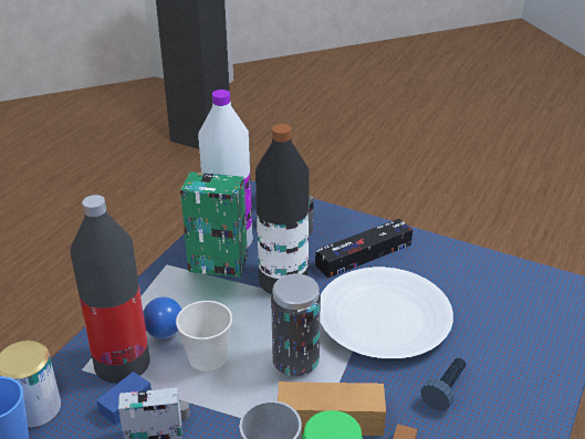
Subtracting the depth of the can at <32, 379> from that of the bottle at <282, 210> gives 0.18 metres.
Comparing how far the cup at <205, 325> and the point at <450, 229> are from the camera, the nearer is the cup at <205, 325>.
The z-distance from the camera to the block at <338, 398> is 1.13 metres.
